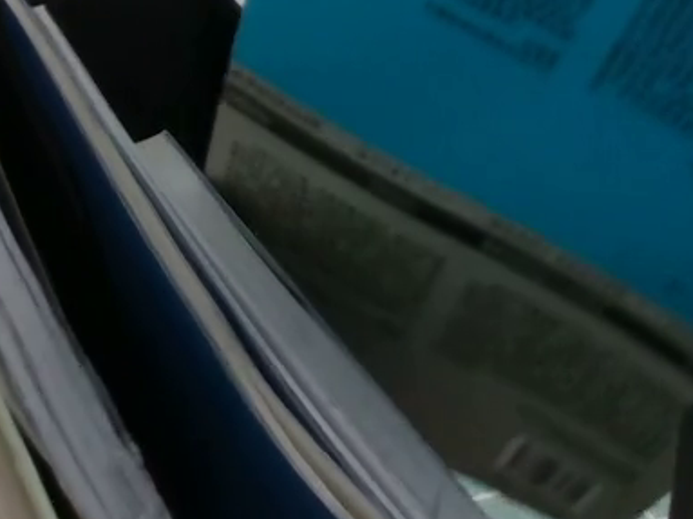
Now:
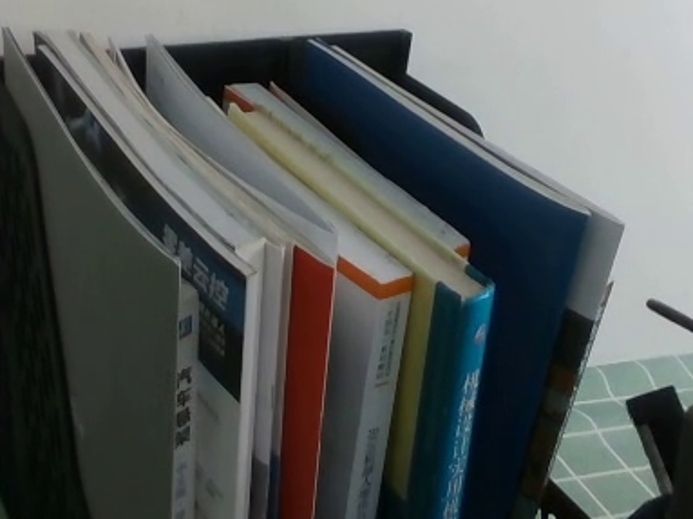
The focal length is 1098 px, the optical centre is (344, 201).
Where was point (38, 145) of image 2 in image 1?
out of view
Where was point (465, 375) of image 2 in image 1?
out of view
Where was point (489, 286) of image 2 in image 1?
out of view
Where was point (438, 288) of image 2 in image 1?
out of view
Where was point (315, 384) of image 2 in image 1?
out of view
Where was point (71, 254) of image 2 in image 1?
out of view
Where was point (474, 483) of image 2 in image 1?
out of view
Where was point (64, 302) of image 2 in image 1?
out of view
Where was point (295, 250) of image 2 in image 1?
out of view
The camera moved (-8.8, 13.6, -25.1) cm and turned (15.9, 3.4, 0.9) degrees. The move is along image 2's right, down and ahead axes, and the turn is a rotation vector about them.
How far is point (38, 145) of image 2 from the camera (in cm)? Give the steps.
In image 1: out of view, so can't triangulate
Depth by eye ≈ 48.2 cm
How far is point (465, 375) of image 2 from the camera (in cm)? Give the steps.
In image 1: out of view, so can't triangulate
Depth by eye ≈ 42.9 cm
